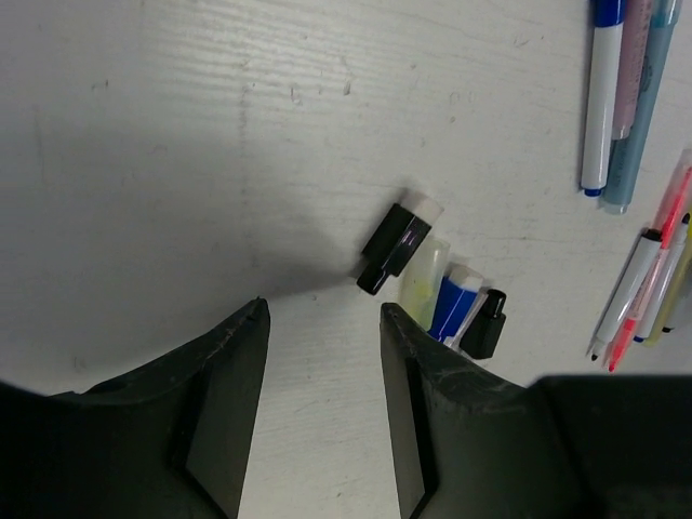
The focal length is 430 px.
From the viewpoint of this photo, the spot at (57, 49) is 9.8 cm away.
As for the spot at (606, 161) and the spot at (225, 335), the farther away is the spot at (606, 161).
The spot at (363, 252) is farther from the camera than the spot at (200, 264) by 2.4 cm.
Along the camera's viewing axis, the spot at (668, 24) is 16.4 cm out.
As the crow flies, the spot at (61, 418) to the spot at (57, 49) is 9.3 cm.
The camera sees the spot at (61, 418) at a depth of 4.5 cm.
